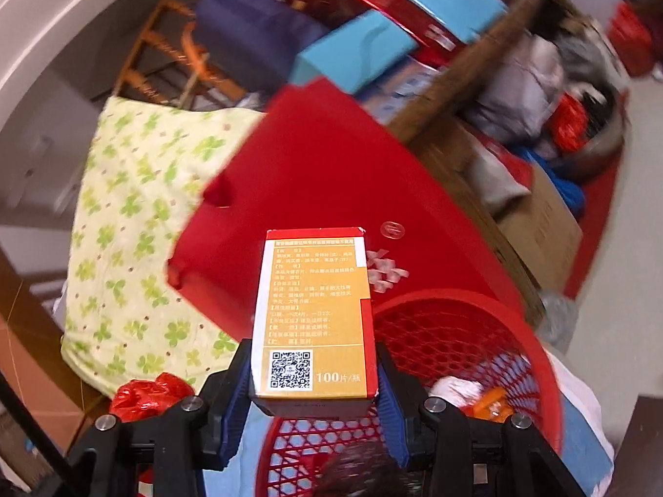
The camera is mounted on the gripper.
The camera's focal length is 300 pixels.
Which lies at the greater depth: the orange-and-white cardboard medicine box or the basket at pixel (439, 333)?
basket

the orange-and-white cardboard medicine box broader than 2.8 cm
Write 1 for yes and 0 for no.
1

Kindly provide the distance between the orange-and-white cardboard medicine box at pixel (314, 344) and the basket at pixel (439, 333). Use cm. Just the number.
18.2

